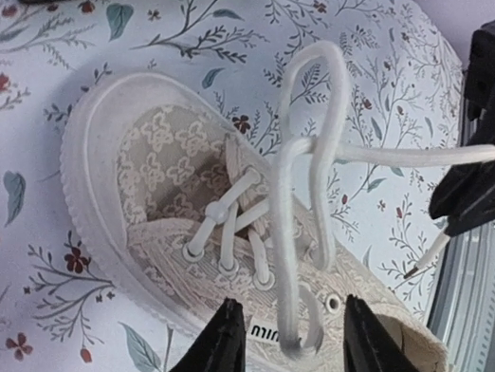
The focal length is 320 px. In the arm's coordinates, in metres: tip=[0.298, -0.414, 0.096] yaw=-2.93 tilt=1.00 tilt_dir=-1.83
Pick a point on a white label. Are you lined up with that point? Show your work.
White label: pixel (261, 332)
Going straight down, the gripper lands at: (294, 312)
Error right in the picture ≈ -0.019 m
Error up in the picture ≈ -0.003 m
Picture right, in the arm's axes = (cos(yaw), sin(yaw)) = (cos(-2.93), sin(-2.93)) = (-0.978, -0.210)
Picture up, in the arm's axes = (-sin(yaw), cos(yaw)) = (0.210, -0.978)
Move = error right × picture right + error up × picture up = -0.019 × (-0.978, -0.210) + (-0.003) × (0.210, -0.978) = (0.018, 0.007) m
Target = tip + move = (0.298, -0.414) + (0.018, 0.007) = (0.316, -0.407) m
Distance to move = √(0.018² + 0.007²) = 0.019 m
Lined up (within 0.02 m)? 0.019 < 0.02, so yes
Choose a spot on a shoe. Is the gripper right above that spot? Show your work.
Shoe: pixel (173, 209)
Going straight down, the gripper lands at: (294, 312)
Error right in the picture ≈ -0.026 m
Error up in the picture ≈ 0.040 m
Picture right, in the arm's axes = (cos(yaw), sin(yaw)) = (cos(-2.93), sin(-2.93)) = (-0.978, -0.210)
Picture up, in the arm's axes = (-sin(yaw), cos(yaw)) = (0.210, -0.978)
Move = error right × picture right + error up × picture up = -0.026 × (-0.978, -0.210) + 0.040 × (0.210, -0.978) = (0.034, -0.034) m
Target = tip + move = (0.298, -0.414) + (0.034, -0.034) = (0.332, -0.448) m
Distance to move = √(0.034² + (-0.034)²) = 0.048 m
Lined up (within 0.02 m)? 0.048 ≥ 0.02, so no
